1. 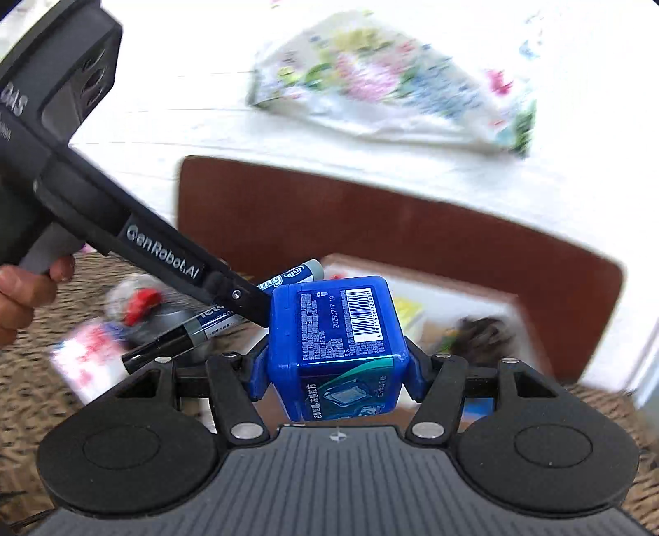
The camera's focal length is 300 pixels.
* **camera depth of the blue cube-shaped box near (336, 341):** 107mm
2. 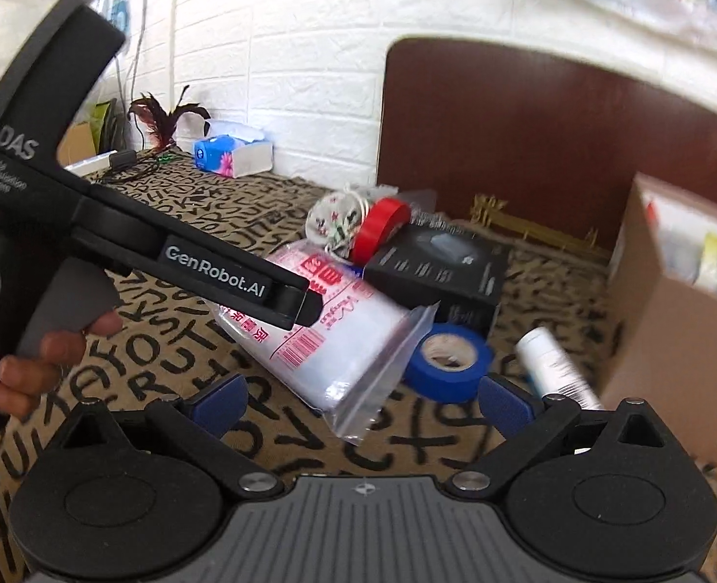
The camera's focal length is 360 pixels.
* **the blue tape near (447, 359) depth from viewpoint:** 223mm
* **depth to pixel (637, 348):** 155mm
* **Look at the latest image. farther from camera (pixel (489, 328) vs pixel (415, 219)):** pixel (415, 219)
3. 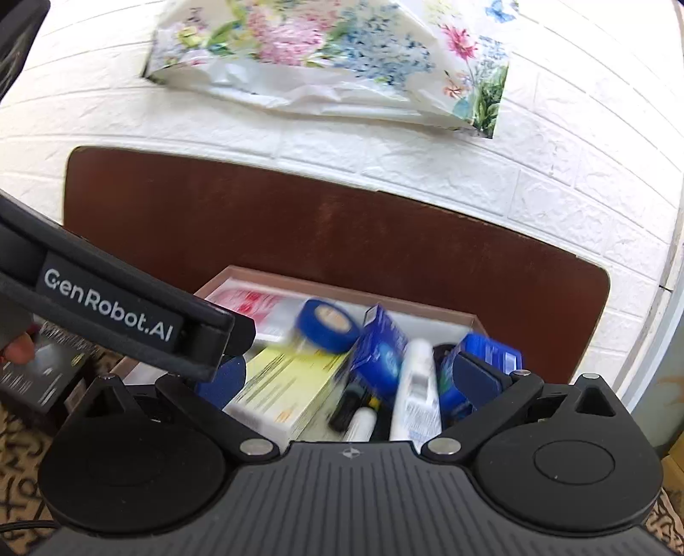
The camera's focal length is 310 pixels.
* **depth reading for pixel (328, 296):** 359mm
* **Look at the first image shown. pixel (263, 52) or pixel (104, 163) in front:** pixel (263, 52)
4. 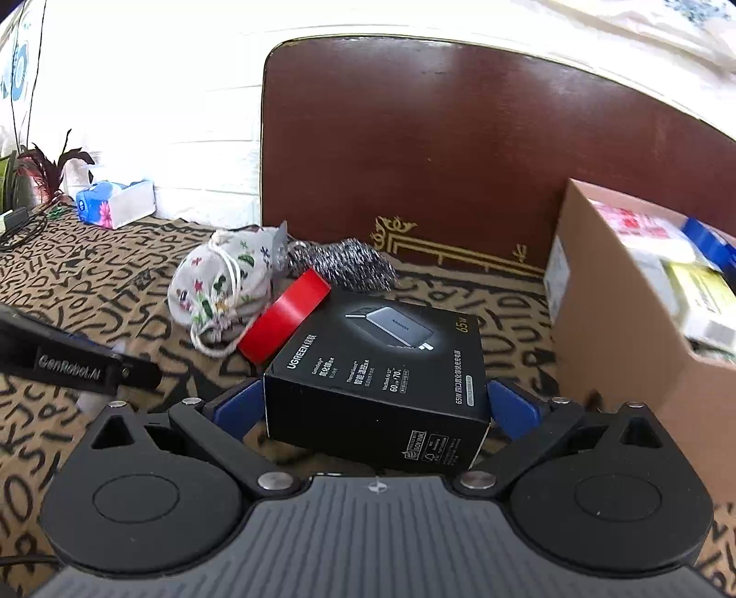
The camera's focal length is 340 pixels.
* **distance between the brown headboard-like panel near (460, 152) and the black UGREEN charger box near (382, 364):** 262mm
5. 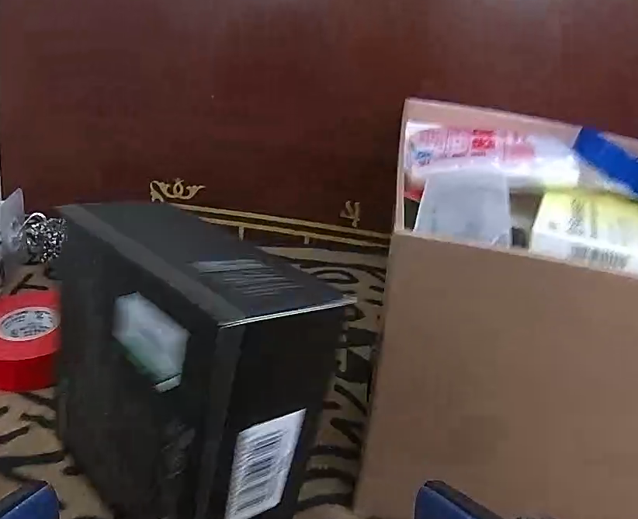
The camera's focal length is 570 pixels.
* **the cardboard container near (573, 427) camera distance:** 176mm
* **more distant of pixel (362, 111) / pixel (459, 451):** pixel (362, 111)
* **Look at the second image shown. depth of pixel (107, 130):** 948mm
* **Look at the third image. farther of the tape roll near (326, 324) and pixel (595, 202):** pixel (595, 202)
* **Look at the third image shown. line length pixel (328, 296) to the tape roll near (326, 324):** 89mm
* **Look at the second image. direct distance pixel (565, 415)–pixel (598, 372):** 191mm
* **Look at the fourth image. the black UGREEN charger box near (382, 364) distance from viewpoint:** 145mm
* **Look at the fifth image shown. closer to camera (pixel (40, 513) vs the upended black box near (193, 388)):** pixel (40, 513)
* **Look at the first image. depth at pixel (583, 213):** 375mm
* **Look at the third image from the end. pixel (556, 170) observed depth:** 355mm
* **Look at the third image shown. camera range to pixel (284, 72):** 297mm
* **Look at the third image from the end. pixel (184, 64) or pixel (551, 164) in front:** pixel (184, 64)
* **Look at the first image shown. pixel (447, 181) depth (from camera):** 431mm
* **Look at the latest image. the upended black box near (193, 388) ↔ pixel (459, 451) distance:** 100mm
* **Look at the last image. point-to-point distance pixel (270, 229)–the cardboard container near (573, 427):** 318mm
